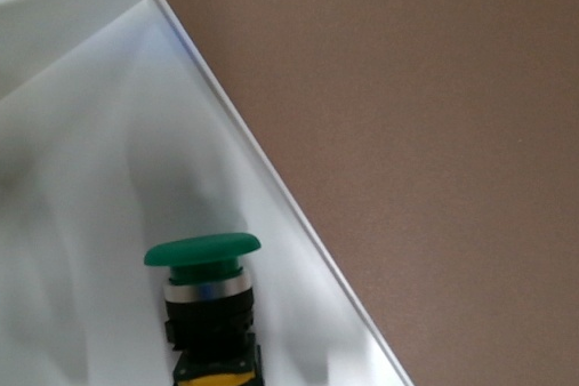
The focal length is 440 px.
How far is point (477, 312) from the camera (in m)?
0.243
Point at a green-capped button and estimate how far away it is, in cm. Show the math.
Location: (195, 259)
Edge pixels: (150, 265), (244, 254)
Apparent size = √((244 - 150)² + (265 - 254)²) = 95 px
Actual size ≈ 3.0 cm
Depth = focal length · actual size / apparent size = 440 · 3.0 / 95 = 13.9 cm
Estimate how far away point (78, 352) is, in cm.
17.2
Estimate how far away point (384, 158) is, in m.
0.236
